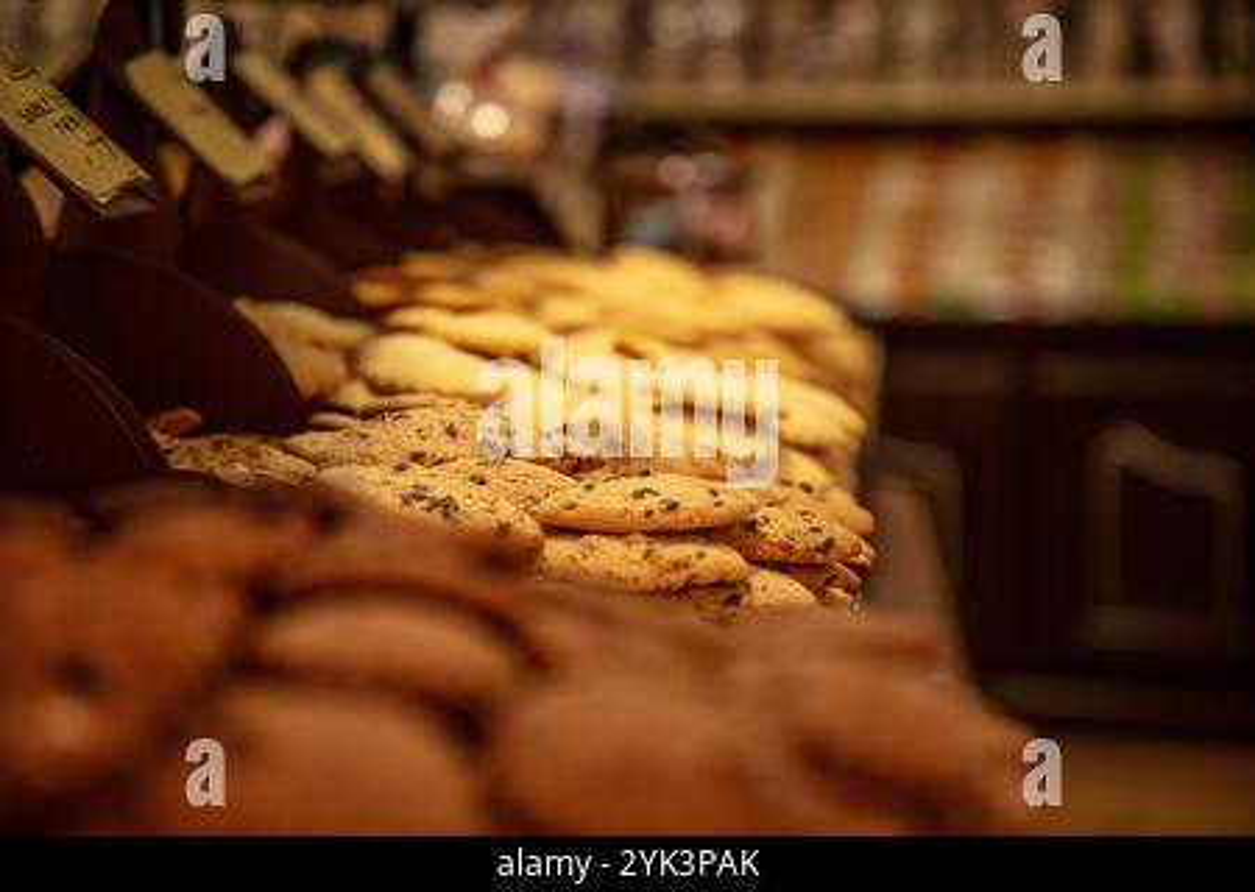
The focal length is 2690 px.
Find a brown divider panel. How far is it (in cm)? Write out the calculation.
Position in the image: (171, 341)
Edges: (51, 274), (302, 419)
Apparent size = √((302 - 51)² + (419 - 274)²) = 290 px
Physical size ≈ 8.7 cm
Distance from the camera = focal length × physical size / apparent size = 2690 × 8.7 / 290 = 80.7 cm
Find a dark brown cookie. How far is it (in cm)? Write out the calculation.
Position in the image: (313, 767)
Edges: (101, 818), (469, 767)
Apparent size = √((469 - 101)² + (818 - 767)²) = 372 px
Physical size ≈ 7.5 cm
Distance from the camera = focal length × physical size / apparent size = 2690 × 7.5 / 372 = 54.2 cm
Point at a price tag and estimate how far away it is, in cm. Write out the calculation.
Position in the image: (199, 124)
Edges: (132, 59), (266, 188)
Apparent size = √((266 - 132)² + (188 - 59)²) = 186 px
Physical size ≈ 6.2 cm
Distance from the camera = focal length × physical size / apparent size = 2690 × 6.2 / 186 = 89.7 cm
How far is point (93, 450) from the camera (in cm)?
69.6
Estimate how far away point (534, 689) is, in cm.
56.1
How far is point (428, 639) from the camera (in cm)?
55.7
